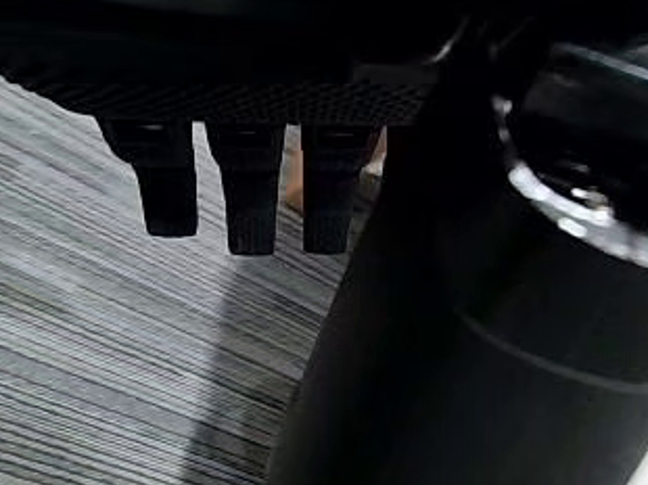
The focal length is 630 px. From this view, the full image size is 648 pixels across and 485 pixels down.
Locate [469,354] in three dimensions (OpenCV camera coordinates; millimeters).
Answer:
(14, 11, 63)

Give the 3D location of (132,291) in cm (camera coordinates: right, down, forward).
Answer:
(-20.0, 5.1, 66.0)

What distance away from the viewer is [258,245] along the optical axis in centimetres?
14.6

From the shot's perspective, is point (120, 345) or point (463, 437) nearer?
point (463, 437)

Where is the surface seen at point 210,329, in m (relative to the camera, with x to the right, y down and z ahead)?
(-0.127, 0.096, 0.702)

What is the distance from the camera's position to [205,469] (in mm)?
654

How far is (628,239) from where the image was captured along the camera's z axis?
0.06 metres

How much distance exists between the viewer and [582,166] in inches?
2.44

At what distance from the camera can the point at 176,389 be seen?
0.66 m

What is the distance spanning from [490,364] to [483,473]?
1.4cm

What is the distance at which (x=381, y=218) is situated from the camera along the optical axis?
6.9cm

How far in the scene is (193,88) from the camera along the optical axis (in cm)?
7.4

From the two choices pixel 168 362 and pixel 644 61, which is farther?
pixel 168 362

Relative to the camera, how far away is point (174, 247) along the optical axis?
27.74 inches

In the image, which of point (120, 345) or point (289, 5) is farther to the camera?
point (120, 345)

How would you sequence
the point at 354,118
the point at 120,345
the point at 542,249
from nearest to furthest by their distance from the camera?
the point at 542,249 < the point at 354,118 < the point at 120,345

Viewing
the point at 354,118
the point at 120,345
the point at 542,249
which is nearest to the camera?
the point at 542,249

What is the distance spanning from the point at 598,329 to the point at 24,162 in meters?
0.67

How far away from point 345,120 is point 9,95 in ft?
2.17

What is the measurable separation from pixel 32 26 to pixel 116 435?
2.002 feet

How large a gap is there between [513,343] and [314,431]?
0.03 m

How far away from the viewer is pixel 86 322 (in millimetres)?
622

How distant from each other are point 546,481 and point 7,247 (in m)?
0.62
